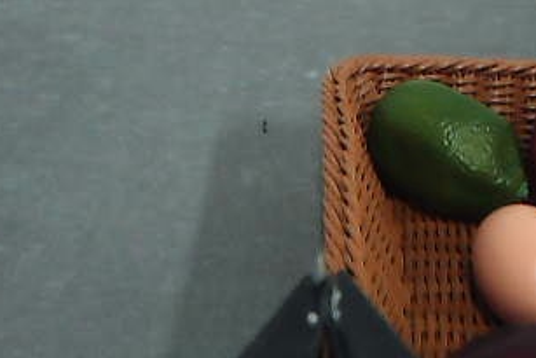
Looking at the green avocado at 446,147, how wide is it? Roughly is fine.
Answer:
57 mm
Length of the green avocado at 446,147 (longest side)? Roughly is fine.
Answer:
81 mm
Distance of the egg at 533,262 relative to the basket at 364,196? Roughly is fine.
Answer:
72 mm
Compute the depth of the basket at 364,196 in camera coordinates. Roughly is fine.
Answer:
327 mm
depth of the green avocado at 446,147
Roughly is fine.
Answer:
363 mm
